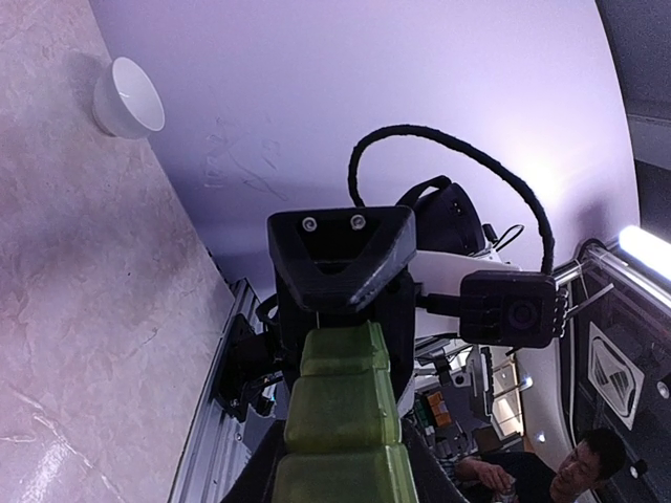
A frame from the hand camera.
[request] Camera-to-point at (x=392, y=224) range?
a. 27.0 centimetres
b. 16.2 centimetres
[reply] b
[request] Is the distance from the camera to the point at (x=108, y=44) smaller than the distance from the camera to the point at (x=337, y=249)?
a. Yes
b. No
[reply] b
[request] Does the camera see the point at (x=65, y=70) from a shorter distance than the point at (x=253, y=204)?
a. No
b. Yes
[reply] b
[request] Between the point at (x=60, y=79) and the point at (x=386, y=227), which is nearer the lens?
a. the point at (x=60, y=79)
b. the point at (x=386, y=227)
[reply] b
